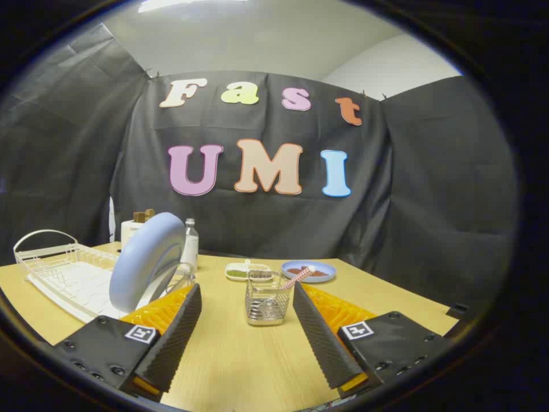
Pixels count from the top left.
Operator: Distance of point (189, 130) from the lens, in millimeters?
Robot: 882
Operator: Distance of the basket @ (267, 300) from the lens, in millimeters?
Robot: 292
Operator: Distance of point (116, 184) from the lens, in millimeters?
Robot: 784
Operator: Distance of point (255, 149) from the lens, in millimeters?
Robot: 965
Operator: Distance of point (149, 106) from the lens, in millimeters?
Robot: 807
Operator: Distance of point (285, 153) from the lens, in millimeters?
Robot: 996
